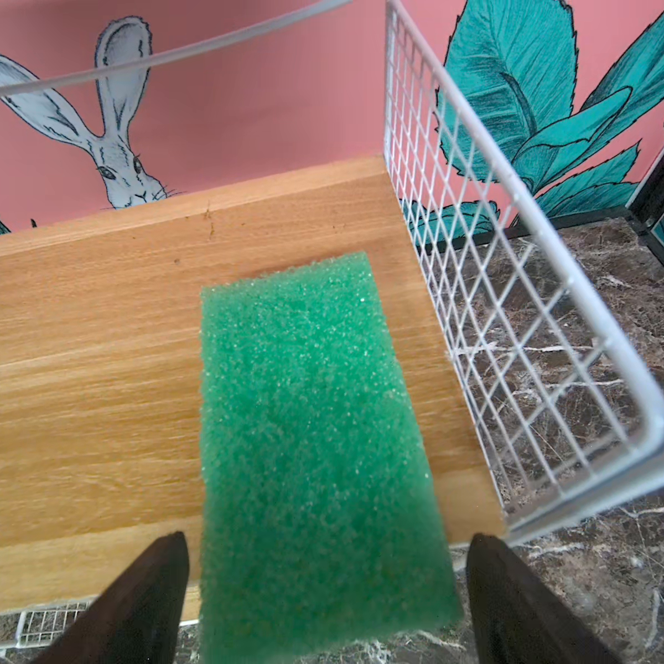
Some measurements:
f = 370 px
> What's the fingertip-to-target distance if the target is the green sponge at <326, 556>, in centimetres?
About 0.4 cm straight-line.
